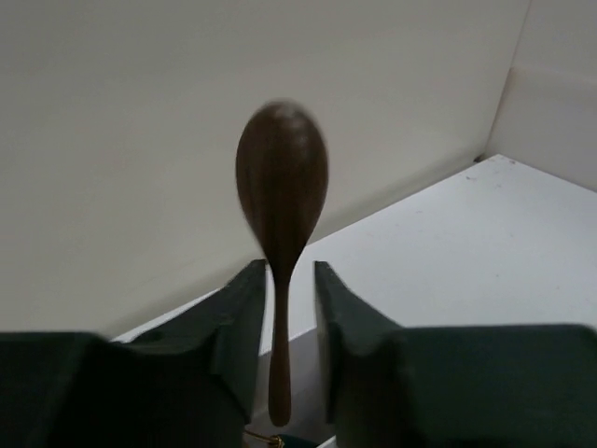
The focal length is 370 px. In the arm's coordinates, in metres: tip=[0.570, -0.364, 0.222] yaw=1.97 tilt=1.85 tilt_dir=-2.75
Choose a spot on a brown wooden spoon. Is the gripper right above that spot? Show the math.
Brown wooden spoon: at (281, 153)
Spot straight below the gripper: (286, 268)
Gap right in the image ≈ 0.001 m
Gap up in the image ≈ -0.007 m (as if seen from straight overhead; perspective puts the point's pixel above the landing spot)
Image right, in the arm's axes = (cos(yaw), sin(yaw)) = (cos(1.97), sin(1.97)) = (-0.389, 0.921)
Image up, in the arm's axes = (-sin(yaw), cos(yaw)) = (-0.921, -0.389)
Move = gap right × image right + gap up × image up = 0.001 × (-0.389, 0.921) + (-0.007) × (-0.921, -0.389) = (0.006, 0.004) m
Goal = tip + move = (0.570, -0.364) + (0.006, 0.004) = (0.576, -0.360) m
Length of the move = √(0.006² + 0.004²) = 0.007 m
Lined up (within 0.02 m)? 0.007 < 0.02, so yes
